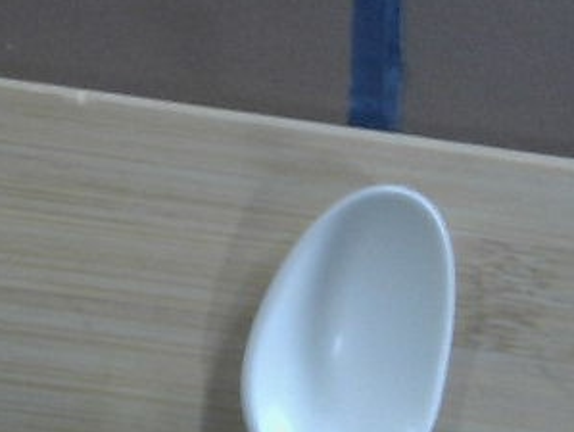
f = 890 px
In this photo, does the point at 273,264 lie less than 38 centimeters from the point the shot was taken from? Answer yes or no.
Yes

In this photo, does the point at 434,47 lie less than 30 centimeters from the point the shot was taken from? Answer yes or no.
Yes

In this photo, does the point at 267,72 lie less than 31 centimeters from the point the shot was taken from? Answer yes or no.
Yes

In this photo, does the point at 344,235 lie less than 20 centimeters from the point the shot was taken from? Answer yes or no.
Yes

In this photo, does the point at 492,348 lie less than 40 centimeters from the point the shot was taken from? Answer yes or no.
Yes

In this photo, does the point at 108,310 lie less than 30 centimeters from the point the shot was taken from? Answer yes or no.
Yes

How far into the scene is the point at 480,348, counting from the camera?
Approximately 16.4 centimeters

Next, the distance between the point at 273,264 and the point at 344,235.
Approximately 1.4 centimeters

